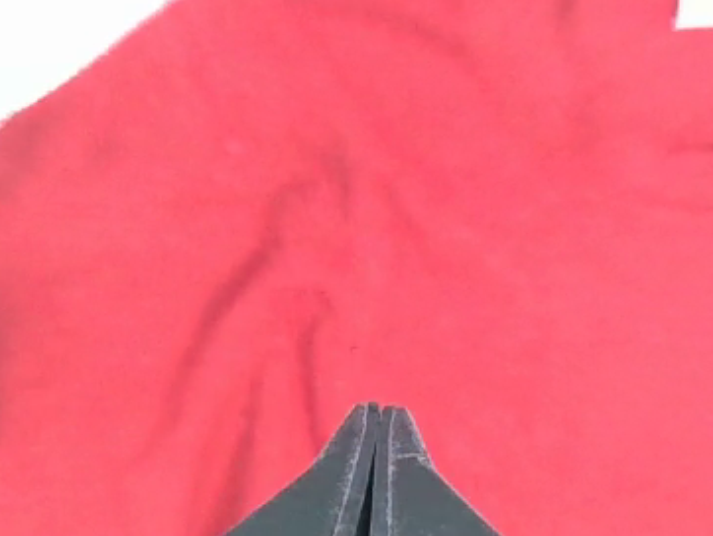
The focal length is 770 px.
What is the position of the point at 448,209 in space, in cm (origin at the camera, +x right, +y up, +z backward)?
(3.0, 1.9, -25.4)

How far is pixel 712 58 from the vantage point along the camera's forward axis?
0.26 metres

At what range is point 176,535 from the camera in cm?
26.8

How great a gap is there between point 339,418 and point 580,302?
9.5 cm

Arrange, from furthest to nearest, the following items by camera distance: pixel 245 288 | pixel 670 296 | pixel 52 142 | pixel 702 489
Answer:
1. pixel 702 489
2. pixel 670 296
3. pixel 245 288
4. pixel 52 142

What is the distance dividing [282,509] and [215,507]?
188mm

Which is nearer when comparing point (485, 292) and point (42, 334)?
point (42, 334)

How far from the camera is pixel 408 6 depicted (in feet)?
0.78

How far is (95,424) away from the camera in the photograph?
0.25m

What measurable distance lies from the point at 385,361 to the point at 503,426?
54 mm

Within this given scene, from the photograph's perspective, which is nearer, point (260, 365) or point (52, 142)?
point (52, 142)

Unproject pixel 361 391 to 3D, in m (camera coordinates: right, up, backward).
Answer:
(0.002, -0.043, -0.266)

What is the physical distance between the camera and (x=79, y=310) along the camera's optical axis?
0.796ft

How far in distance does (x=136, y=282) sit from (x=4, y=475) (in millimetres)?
78

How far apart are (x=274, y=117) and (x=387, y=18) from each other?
0.146 feet

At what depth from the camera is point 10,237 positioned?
234 millimetres

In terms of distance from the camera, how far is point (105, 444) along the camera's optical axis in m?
0.26

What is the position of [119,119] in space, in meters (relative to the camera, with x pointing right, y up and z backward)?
(-0.068, 0.042, -0.231)

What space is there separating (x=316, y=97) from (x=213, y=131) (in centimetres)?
3.2

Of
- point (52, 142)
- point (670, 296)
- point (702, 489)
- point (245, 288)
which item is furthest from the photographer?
point (702, 489)

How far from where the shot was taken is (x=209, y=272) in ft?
0.81

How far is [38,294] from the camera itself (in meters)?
0.24
